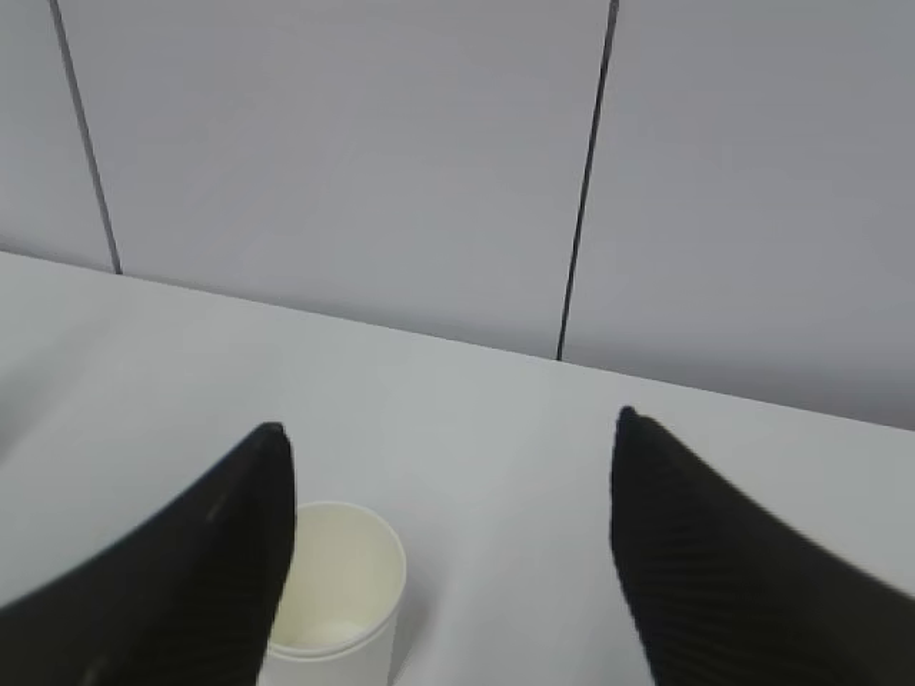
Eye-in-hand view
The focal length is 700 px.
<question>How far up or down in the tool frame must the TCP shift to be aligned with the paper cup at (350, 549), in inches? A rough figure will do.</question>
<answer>down 7</answer>
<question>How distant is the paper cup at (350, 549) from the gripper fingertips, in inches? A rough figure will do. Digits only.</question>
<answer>10</answer>
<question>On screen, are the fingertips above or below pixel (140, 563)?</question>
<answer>above</answer>
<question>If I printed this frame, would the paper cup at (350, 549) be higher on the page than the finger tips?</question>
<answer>no</answer>
